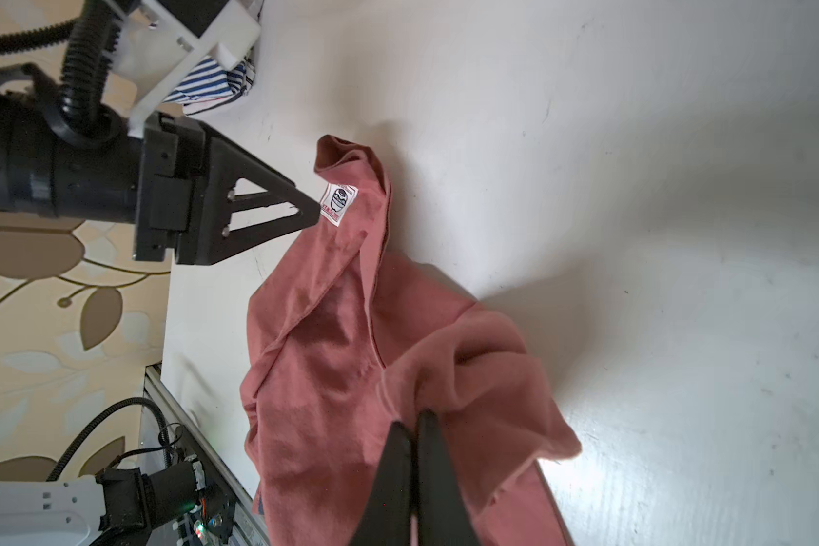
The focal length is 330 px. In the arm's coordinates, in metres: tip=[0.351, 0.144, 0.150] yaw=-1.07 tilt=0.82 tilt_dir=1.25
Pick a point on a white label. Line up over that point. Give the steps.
White label: at (341, 193)
Going straight down, the gripper lands at: (538, 350)
Offset right in the image ≈ -0.168 m
Offset up in the image ≈ 0.117 m
Image right, in the arm's axes = (cos(yaw), sin(yaw)) = (cos(-1.07), sin(-1.07)) = (0.480, -0.877)
Image up, in the arm's axes = (-sin(yaw), cos(yaw)) = (0.877, 0.480)
Move = offset right × image right + offset up × image up = -0.168 × (0.480, -0.877) + 0.117 × (0.877, 0.480) = (0.022, 0.203) m
Goal = tip + move = (0.351, 0.144) + (0.022, 0.203) = (0.373, 0.347) m
Length of the move = √(0.022² + 0.203²) = 0.204 m
Lined up before the move (within 0.02 m)? 0.204 ≥ 0.02, so no
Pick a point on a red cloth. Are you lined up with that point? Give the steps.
Red cloth: at (360, 354)
Going straight down, the gripper lands at: (538, 350)
Offset right in the image ≈ -0.142 m
Offset up in the image ≈ -0.017 m
Image right, in the arm's axes = (cos(yaw), sin(yaw)) = (cos(-1.07), sin(-1.07)) = (0.480, -0.877)
Image up, in the arm's axes = (-sin(yaw), cos(yaw)) = (0.877, 0.480)
Move = offset right × image right + offset up × image up = -0.142 × (0.480, -0.877) + (-0.017) × (0.877, 0.480) = (-0.083, 0.116) m
Goal = tip + move = (0.351, 0.144) + (-0.083, 0.116) = (0.268, 0.260) m
Length of the move = √((-0.083)² + 0.116²) = 0.143 m
Lined up (within 0.02 m)? 0.143 ≥ 0.02, so no
